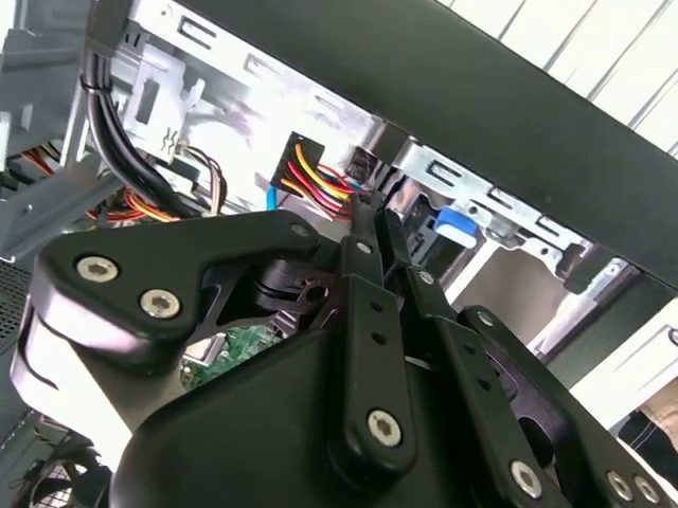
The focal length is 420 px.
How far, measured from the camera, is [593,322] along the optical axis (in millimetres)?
167

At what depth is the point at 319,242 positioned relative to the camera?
4.57 inches

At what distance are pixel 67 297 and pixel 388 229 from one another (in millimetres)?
105

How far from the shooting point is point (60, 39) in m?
0.235

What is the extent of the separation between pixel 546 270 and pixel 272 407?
0.192 meters

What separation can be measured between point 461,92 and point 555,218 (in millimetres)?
57

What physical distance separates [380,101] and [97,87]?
11.8 centimetres

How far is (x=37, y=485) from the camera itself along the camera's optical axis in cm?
32.8

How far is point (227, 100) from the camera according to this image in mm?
299

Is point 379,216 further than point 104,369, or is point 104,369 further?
point 379,216

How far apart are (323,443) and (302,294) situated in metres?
0.053

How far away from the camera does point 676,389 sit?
40.8 cm

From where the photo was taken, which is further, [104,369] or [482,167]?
[482,167]

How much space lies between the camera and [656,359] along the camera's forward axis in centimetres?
39.1

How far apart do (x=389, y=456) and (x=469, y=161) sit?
0.346 feet

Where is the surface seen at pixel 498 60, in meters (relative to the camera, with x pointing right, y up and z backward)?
(0.048, 0.057, -0.124)

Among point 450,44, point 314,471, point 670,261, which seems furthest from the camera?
point 670,261

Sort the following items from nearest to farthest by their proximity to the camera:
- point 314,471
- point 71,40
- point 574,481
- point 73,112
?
point 314,471 < point 574,481 < point 73,112 < point 71,40

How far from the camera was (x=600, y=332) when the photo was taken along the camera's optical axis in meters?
0.168

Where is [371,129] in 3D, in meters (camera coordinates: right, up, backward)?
(0.011, 0.041, -0.140)

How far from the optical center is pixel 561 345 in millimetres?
175

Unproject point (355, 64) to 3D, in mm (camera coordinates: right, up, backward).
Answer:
(5, 57, -127)

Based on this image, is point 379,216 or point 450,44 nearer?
point 450,44
